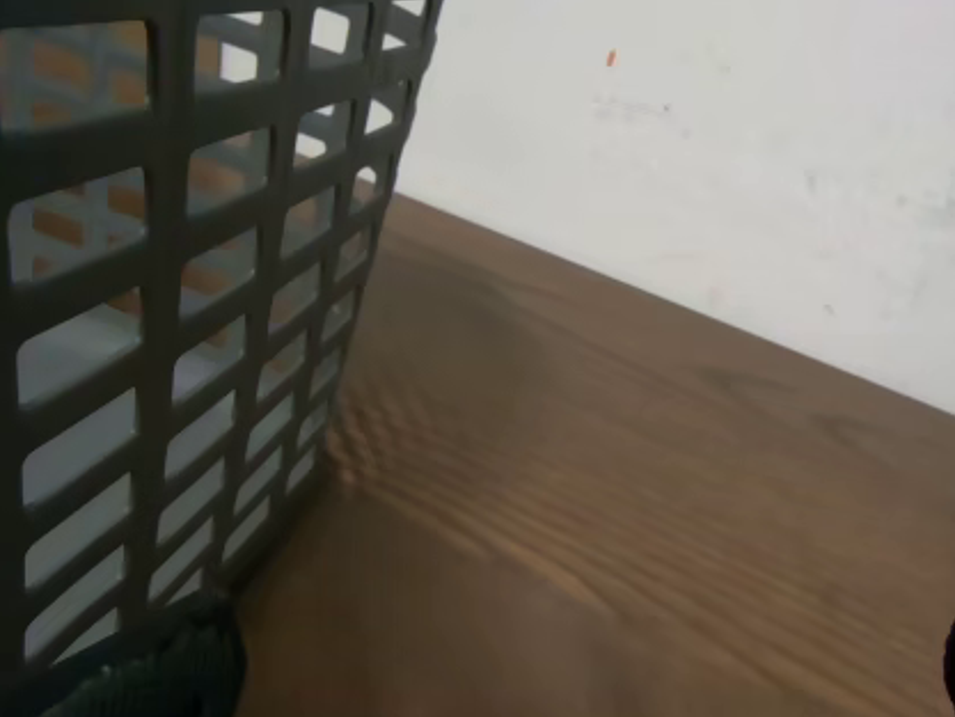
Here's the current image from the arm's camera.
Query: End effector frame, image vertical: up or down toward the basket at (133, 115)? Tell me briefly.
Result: Up, in the image.
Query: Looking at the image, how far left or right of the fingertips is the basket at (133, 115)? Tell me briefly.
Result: 68 mm left or so.
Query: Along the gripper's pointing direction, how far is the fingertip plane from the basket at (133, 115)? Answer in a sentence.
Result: It's 46 mm.
